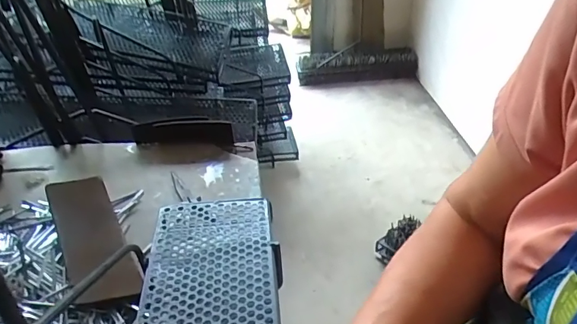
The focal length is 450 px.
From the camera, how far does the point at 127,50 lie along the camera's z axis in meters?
1.007

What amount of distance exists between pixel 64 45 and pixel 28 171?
0.341 metres

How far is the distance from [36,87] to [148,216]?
0.308m

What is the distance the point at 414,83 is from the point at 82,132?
178.8 centimetres

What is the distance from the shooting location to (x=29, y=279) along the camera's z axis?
564 mm

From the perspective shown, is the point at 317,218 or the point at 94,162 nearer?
the point at 94,162

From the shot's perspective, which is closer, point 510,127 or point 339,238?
point 510,127

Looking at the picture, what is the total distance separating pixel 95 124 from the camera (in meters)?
0.841

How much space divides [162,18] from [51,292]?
2.338 ft

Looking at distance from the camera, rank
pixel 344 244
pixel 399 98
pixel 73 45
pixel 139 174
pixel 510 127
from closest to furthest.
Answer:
pixel 510 127 → pixel 139 174 → pixel 73 45 → pixel 344 244 → pixel 399 98

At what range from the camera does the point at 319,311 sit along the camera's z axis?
115.7cm

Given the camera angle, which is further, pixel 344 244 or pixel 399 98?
pixel 399 98

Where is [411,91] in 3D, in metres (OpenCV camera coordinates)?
(0.599, -0.342, 2.190)

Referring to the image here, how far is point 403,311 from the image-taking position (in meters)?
0.317

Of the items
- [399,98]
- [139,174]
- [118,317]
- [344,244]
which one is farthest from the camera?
[399,98]

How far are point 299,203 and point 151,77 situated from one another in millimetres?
683

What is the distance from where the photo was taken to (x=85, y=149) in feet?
2.829

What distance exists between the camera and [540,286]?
0.251 meters

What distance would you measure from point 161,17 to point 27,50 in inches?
11.90

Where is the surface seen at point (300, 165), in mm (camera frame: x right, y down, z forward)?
(43, 12, 1673)

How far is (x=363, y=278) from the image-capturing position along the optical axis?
1.261 metres

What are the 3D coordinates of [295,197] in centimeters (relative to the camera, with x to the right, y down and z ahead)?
(2.6, 12.3, 156.3)

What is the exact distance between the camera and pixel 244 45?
146.8 centimetres
